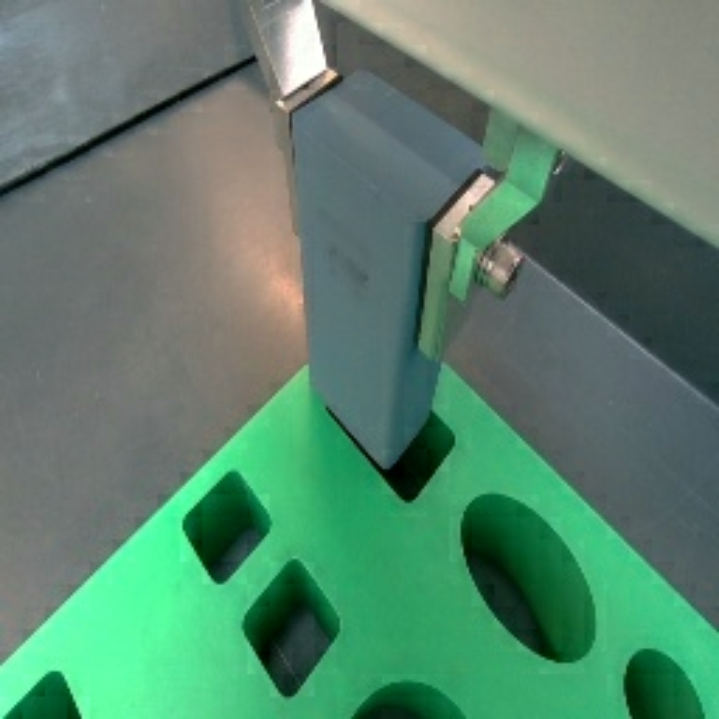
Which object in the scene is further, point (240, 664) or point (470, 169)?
point (240, 664)

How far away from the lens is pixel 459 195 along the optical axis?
112 millimetres

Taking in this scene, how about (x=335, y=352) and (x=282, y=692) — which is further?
(x=282, y=692)

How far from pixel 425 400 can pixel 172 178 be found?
27.7 centimetres

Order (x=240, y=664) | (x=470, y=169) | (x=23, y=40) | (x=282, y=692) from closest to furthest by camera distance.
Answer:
(x=470, y=169) → (x=240, y=664) → (x=282, y=692) → (x=23, y=40)

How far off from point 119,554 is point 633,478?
262 mm

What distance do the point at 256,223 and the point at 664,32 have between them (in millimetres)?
297

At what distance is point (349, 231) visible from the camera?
0.13m

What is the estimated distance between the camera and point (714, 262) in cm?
24.3

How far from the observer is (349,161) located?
117mm

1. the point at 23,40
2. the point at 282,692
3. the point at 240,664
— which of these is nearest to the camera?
the point at 240,664

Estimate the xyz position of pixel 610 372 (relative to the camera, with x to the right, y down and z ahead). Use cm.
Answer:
(16.7, 0.6, 28.1)

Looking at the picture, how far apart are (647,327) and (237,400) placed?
264 millimetres

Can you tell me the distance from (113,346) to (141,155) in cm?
15.5

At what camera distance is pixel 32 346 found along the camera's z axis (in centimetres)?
27.1

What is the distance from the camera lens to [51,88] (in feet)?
1.14

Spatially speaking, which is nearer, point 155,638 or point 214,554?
point 155,638

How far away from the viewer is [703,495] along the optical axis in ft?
0.80

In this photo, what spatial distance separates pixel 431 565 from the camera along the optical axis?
0.560 feet

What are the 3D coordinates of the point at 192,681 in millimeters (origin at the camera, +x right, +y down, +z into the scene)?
(-55, 83, 149)

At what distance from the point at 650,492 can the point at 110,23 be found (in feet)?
1.56

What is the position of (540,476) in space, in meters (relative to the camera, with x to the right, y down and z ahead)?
(0.082, 0.038, 0.190)

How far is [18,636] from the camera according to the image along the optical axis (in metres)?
0.20
